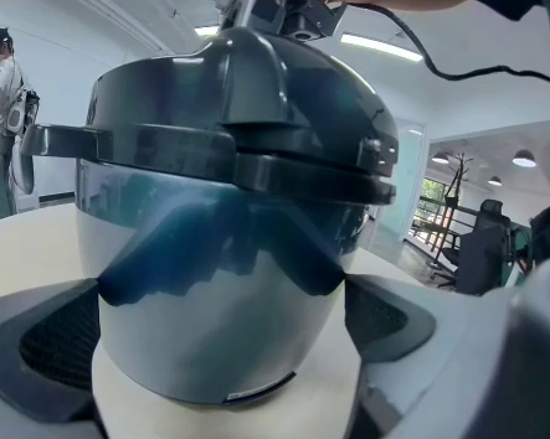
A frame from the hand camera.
Q1. Depth to the surface at (117, 61), please. No need to be exact.
A1. 168 centimeters.

Q2. Depth to the surface at (370, 44), please. No need to be exact.
A2. 190 centimeters.

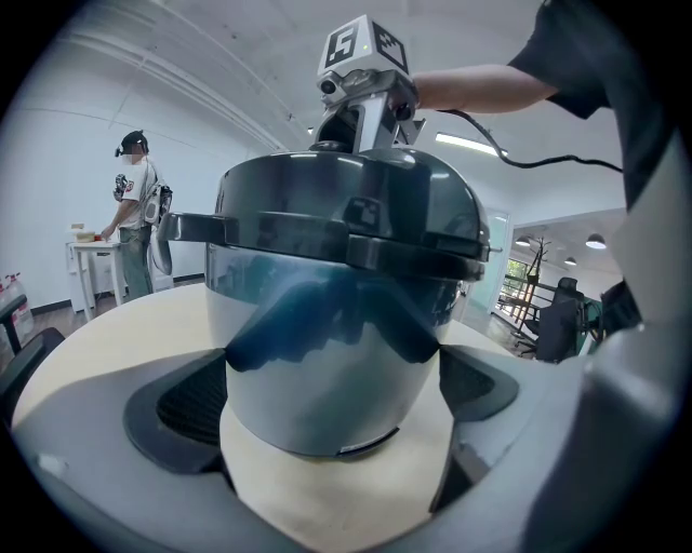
Q3. Depth to the surface at (446, 153), please. No need to be exact.
A3. 285 centimeters.

Q4. Depth to the surface at (353, 130), please. No need to be exact.
A4. 16 centimeters.

